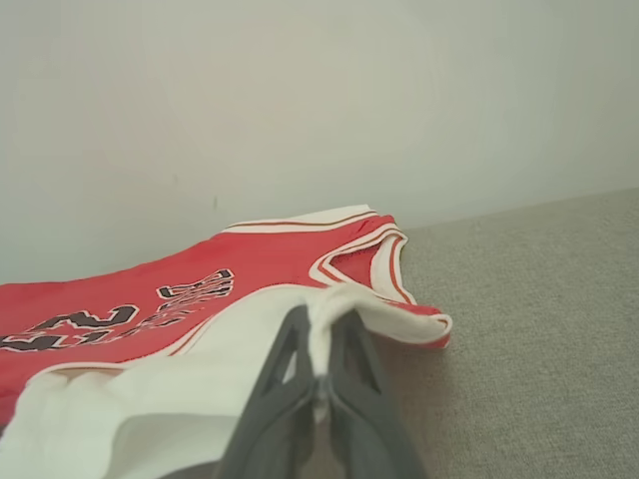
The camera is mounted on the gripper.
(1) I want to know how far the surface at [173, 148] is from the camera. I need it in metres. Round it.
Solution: 0.55 metres
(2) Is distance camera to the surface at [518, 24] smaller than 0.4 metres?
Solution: no
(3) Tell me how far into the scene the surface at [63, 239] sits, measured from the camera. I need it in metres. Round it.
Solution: 0.60 metres
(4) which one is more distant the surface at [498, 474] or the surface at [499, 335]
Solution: the surface at [499, 335]
